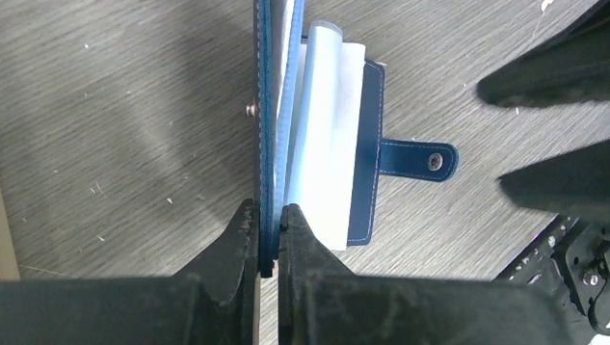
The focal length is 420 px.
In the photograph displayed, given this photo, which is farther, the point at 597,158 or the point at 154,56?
the point at 154,56

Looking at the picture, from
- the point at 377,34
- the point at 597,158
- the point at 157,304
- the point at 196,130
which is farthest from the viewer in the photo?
the point at 377,34

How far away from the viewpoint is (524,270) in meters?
0.322

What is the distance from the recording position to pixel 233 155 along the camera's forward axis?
0.685 feet

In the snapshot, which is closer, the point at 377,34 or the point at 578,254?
the point at 377,34

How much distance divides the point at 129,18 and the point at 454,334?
0.193m

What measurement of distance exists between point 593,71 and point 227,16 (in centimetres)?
15.6

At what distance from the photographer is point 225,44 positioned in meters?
0.203

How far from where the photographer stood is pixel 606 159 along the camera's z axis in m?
0.119

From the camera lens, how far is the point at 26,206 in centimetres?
16.6

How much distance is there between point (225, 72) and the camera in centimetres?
20.4

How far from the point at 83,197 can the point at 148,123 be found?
0.043m

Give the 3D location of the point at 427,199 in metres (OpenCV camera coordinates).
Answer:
(0.078, 0.017, 0.273)

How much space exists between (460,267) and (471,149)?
0.262 feet

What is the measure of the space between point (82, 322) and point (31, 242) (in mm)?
170

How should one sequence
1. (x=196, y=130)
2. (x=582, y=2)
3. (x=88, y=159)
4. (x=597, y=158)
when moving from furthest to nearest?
(x=582, y=2), (x=196, y=130), (x=88, y=159), (x=597, y=158)

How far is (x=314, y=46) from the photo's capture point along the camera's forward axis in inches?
6.58

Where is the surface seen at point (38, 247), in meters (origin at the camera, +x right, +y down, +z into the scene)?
(-0.114, 0.032, 0.169)

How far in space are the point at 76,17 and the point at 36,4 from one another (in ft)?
0.052

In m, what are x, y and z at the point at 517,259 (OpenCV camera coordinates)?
(0.158, 0.065, 0.323)

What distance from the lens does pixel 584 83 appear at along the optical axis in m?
0.103

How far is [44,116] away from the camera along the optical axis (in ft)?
0.549

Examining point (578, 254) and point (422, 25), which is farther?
point (578, 254)
